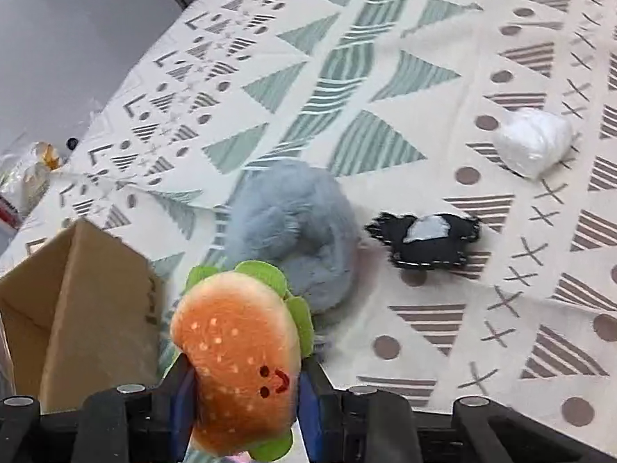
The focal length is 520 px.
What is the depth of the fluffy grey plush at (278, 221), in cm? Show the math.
Real span ≈ 8.2 cm
Edge pixels: (230, 197), (357, 260)
Span in pixels = sqrt((357 - 230)^2 + (260 - 197)^2) = 142 px
Distance = focal length * real span / span in pixels = 520 * 8.2 / 142 = 30.0 cm
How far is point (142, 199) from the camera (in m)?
0.506
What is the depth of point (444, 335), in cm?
27.1
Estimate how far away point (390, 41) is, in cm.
42.7
